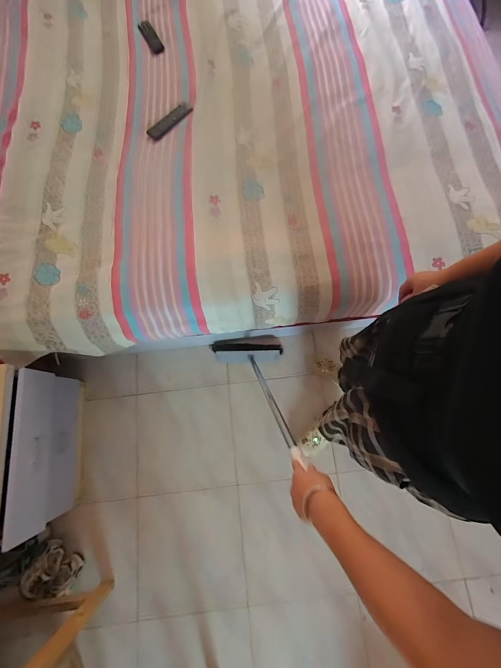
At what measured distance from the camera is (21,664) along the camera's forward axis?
1.112 metres

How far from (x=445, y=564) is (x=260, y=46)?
2.092 m

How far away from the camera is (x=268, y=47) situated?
3.713ft

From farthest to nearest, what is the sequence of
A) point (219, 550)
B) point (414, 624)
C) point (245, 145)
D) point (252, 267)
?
point (219, 550) > point (245, 145) > point (252, 267) > point (414, 624)

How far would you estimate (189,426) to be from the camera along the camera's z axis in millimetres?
1264

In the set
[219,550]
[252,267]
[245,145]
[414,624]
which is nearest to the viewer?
[414,624]

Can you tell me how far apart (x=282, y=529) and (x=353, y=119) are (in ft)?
4.990

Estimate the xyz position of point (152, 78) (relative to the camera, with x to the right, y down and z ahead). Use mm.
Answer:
(-372, -969, 1113)

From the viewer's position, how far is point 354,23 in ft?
3.967

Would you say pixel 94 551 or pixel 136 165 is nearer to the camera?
pixel 136 165

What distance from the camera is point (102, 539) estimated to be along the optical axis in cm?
118.4

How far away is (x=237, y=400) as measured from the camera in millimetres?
1289

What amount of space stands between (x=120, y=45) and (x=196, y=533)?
6.298ft

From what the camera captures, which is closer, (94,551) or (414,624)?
(414,624)

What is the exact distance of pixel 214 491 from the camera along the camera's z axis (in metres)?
1.216

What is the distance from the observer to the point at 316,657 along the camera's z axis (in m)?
1.048

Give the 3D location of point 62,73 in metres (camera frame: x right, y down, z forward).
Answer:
(-0.696, -0.967, 1.094)

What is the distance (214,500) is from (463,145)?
1567 millimetres

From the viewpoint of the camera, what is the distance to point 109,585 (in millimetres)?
1145

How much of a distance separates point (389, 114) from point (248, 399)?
1194 mm

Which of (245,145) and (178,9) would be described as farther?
(178,9)

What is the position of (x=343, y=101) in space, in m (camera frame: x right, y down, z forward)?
(0.334, -0.831, 1.044)

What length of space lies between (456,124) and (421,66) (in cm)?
29.3
